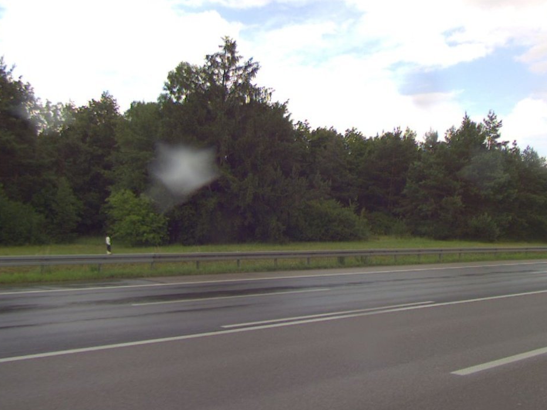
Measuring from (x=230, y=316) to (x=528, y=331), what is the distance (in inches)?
190

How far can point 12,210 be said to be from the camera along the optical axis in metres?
32.3

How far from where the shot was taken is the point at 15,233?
107 ft

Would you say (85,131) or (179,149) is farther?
(85,131)

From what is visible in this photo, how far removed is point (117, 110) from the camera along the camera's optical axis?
130 ft

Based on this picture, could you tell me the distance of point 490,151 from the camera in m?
54.3

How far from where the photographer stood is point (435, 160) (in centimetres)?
5701

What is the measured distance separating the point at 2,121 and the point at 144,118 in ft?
38.7

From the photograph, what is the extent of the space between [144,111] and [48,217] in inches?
367

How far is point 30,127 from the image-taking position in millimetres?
43456

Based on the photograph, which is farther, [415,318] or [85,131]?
[85,131]

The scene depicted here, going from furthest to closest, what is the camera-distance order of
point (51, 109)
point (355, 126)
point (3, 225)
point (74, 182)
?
point (355, 126) > point (51, 109) > point (74, 182) > point (3, 225)

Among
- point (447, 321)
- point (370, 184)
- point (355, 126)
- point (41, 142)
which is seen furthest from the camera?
point (355, 126)

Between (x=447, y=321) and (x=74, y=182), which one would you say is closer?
(x=447, y=321)

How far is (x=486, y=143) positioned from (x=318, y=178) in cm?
1865

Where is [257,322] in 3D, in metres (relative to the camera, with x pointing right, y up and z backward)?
(-0.26, -1.88, -9.55)

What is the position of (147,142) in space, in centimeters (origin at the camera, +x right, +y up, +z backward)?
(-833, 391, -3819)

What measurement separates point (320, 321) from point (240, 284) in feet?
22.7

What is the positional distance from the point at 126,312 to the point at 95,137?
39951 mm

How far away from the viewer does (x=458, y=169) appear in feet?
184

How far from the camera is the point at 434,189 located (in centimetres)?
5732

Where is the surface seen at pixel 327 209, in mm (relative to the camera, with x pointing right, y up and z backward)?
(3833, -283, -41579)

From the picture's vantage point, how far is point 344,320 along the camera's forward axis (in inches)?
396
